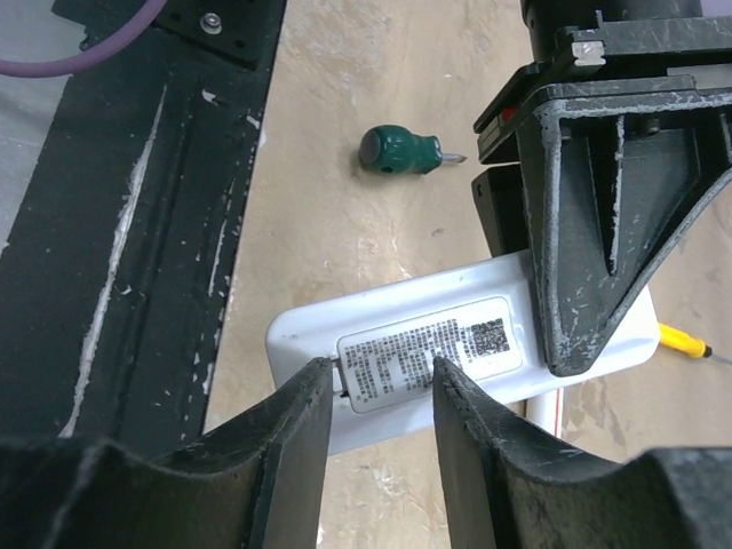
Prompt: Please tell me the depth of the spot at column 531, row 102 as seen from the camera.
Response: 144 millimeters.

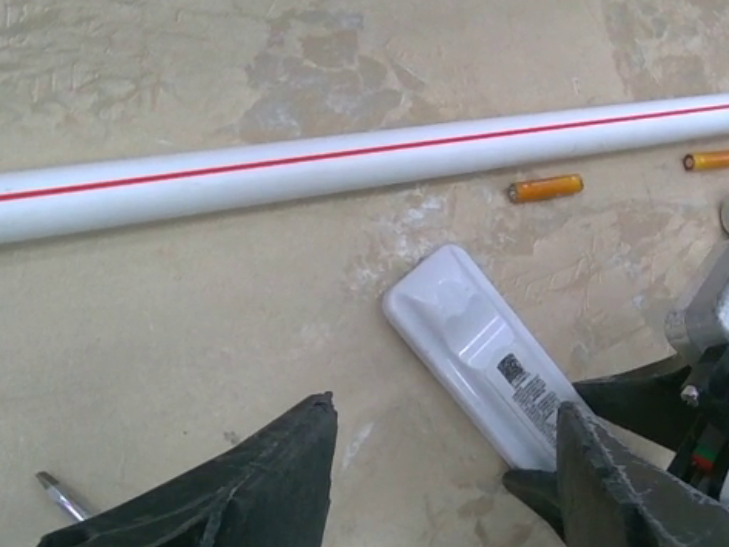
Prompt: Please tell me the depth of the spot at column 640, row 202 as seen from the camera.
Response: 364 millimeters.

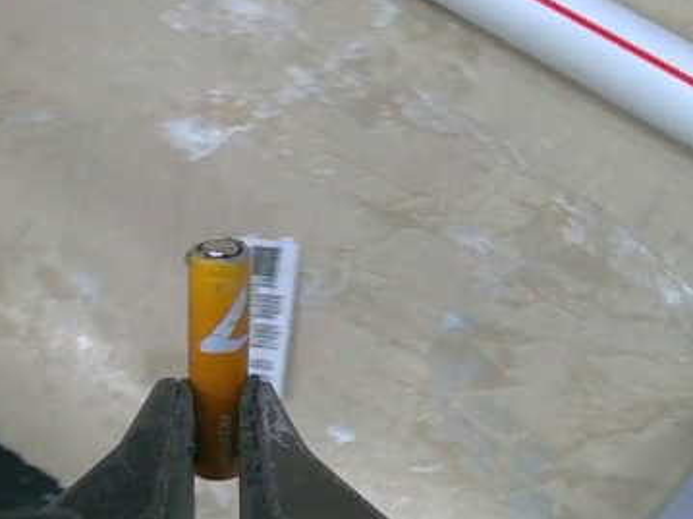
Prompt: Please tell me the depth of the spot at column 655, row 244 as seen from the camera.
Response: 274 millimeters.

